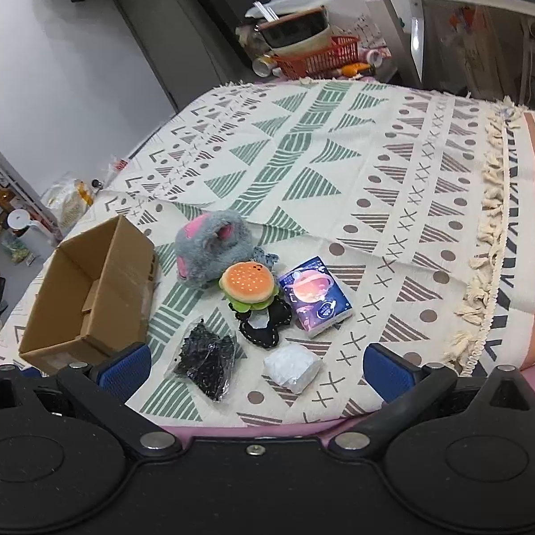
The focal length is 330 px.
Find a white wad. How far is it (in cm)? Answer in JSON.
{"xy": [293, 367], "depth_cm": 29.3}
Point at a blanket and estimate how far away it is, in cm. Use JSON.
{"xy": [402, 158], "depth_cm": 42.8}
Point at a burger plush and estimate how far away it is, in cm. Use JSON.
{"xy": [247, 283], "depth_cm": 33.3}
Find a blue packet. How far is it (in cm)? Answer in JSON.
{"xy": [315, 298], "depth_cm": 33.2}
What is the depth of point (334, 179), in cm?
44.0
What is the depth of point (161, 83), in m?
1.640
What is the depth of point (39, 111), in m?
1.170
